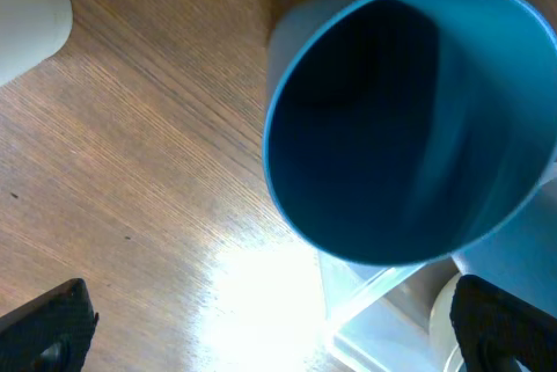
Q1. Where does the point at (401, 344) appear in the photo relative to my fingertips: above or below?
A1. The point at (401, 344) appears below the fingertips in the photo.

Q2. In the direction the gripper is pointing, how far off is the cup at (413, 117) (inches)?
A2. Roughly 4.3 inches ahead of the tips.

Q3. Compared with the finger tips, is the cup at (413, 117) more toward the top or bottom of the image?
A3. The cup at (413, 117) is nearer the top of the image than the finger tips.

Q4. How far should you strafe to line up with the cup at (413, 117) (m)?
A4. Just about 0.070 metres right.

